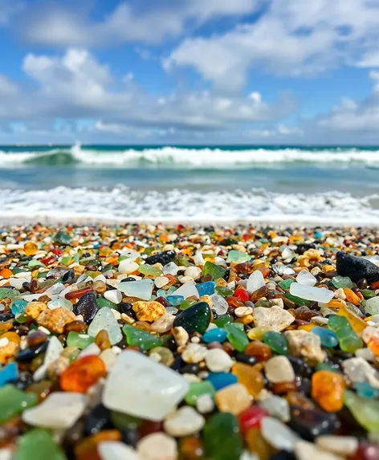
How much is the width of the smooth stone at (143,387) (millimetres)? Tell me briefly. -> 22mm or so.
Tell me the actual length of the orange sea glass piece at (82,374). Give it in millimetres. Tell me briefly. -> 15mm, roughly.
What distance is the smooth stone at (143,387) from the camera at (millimetres)? Answer in a sentence. -> The smooth stone at (143,387) sits about 153mm away.
The length of the white pebble at (57,411) is what (millimetres)? Tell me briefly. -> close to 18mm
Longest visible extent of the green sea glass piece at (141,338) (millimetres)? Tell me briefly. -> Around 15mm long.
Check the length of the black pebble at (30,352). Give it in millimetres. Tell me briefly. -> 12mm, roughly.
